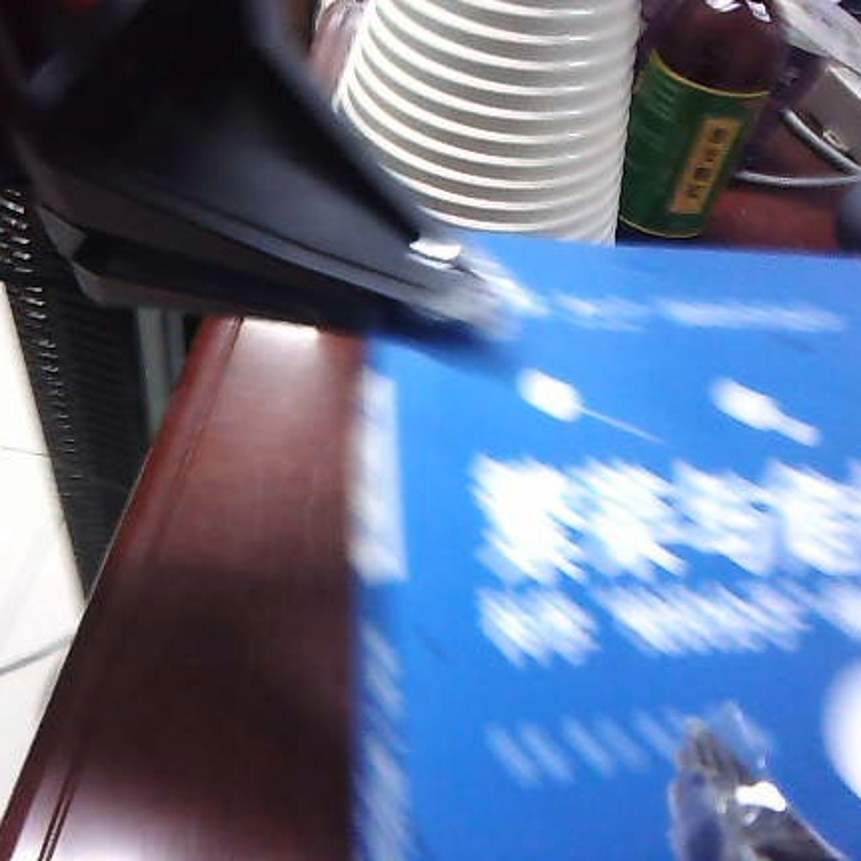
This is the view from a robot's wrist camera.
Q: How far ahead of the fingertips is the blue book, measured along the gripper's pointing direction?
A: 0.062 m
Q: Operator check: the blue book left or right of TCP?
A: right
